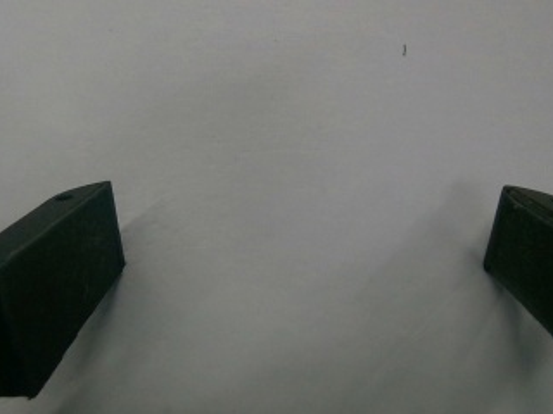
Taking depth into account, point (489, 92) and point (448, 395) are 9 centimetres apart.
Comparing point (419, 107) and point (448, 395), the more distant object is point (419, 107).
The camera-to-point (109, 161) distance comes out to 11 centimetres.
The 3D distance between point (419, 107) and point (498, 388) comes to 8 centimetres.
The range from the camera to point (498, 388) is 9 centimetres.
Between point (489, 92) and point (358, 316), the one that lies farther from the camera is point (489, 92).
